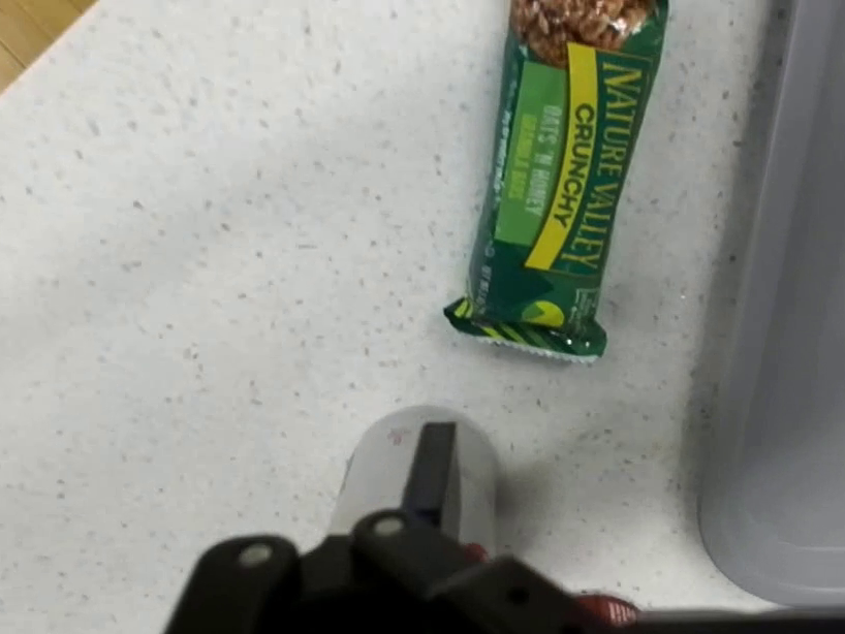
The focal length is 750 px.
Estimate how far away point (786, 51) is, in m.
0.21
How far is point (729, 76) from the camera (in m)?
0.23
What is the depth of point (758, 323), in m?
0.25
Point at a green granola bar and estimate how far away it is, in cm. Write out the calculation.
Location: (584, 42)
Opposite edges: (495, 156), (623, 180)
Apparent size = √((623 - 495)² + (180 - 156)²) = 130 px
True size ≈ 3.8 cm
Depth = focal length × true size / apparent size = 750 × 3.8 / 130 = 21.9 cm
